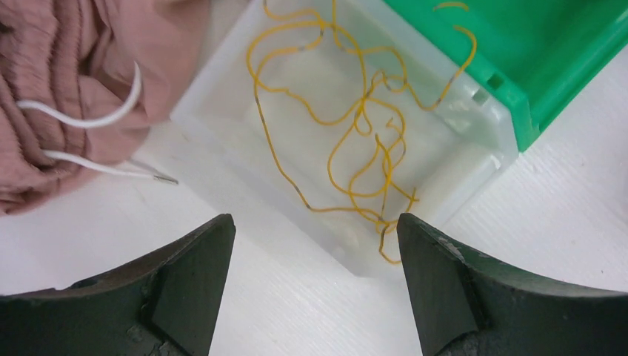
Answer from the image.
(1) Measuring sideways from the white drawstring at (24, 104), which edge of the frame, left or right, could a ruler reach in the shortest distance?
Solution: left
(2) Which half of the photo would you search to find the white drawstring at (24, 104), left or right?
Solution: left
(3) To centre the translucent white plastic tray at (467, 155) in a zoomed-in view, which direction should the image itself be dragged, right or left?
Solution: left
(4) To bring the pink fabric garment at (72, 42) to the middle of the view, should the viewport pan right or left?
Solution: left
